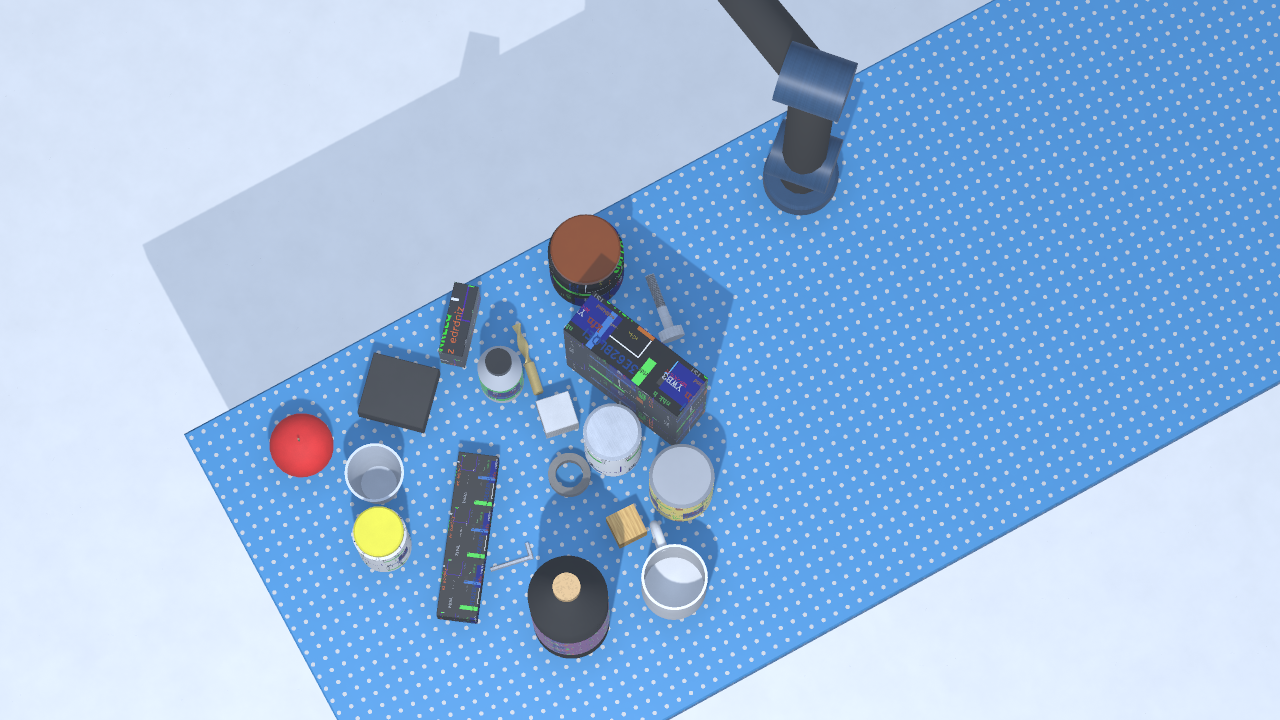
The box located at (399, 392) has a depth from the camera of 4.61 m.
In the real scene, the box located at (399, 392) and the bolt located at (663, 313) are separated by 0.32 m, point to point.
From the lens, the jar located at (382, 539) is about 4.49 m away.
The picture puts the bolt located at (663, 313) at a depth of 4.64 m.
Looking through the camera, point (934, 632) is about 5.31 m away.
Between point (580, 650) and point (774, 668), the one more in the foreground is point (580, 650).
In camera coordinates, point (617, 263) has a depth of 4.55 m.
